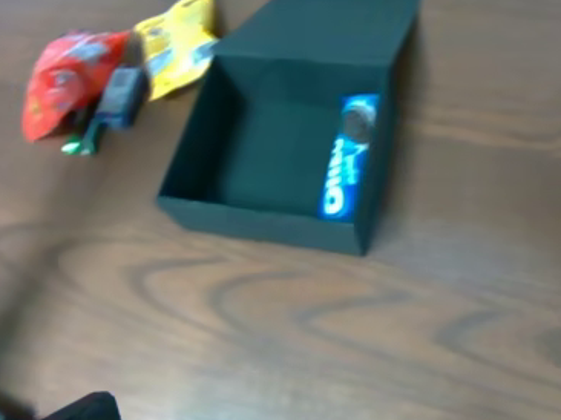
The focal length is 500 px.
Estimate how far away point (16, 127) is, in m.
0.639
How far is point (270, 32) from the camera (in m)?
0.572
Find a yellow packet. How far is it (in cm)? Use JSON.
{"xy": [173, 32], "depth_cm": 61.7}
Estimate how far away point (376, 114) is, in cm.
50.2
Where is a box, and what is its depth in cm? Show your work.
Pixel: (253, 180)
Edge pixels: (205, 82), (396, 118)
Apparent size = sqrt((396 - 205)^2 + (118 - 82)^2) = 194 px
True size: about 21.1 cm
Distance from the camera = focal length * true size / apparent size = 500 * 21.1 / 194 = 54.4 cm
